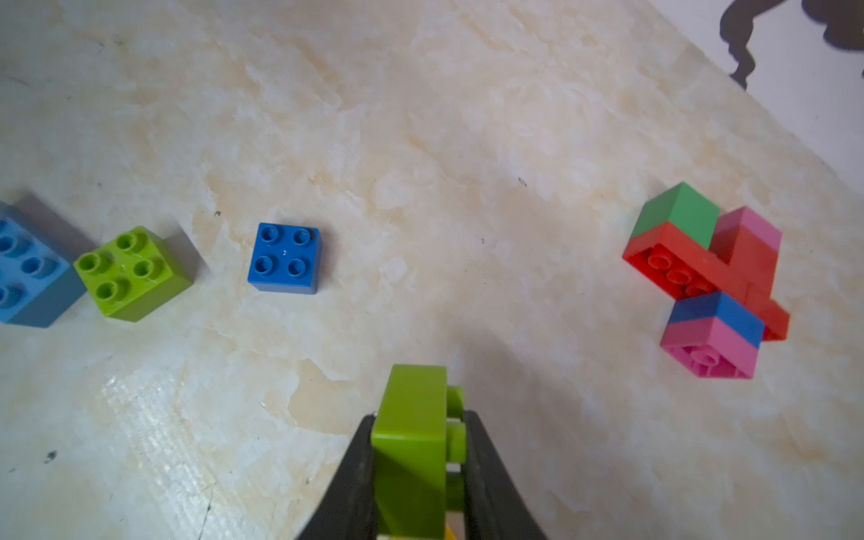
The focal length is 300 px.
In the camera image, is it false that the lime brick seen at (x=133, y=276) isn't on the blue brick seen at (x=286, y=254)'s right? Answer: No
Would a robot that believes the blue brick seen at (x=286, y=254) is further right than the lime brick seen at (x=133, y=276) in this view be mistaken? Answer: No
